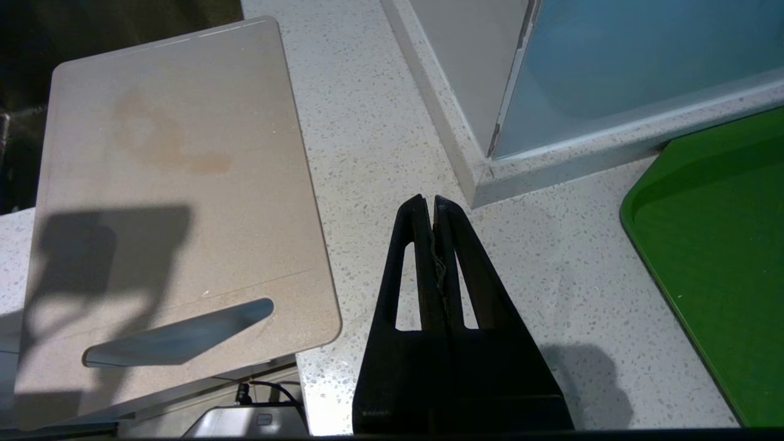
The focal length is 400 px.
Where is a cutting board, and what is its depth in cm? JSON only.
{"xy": [172, 184], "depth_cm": 39.7}
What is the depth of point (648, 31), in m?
0.245
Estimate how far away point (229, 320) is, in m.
0.338
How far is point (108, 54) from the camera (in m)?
0.473
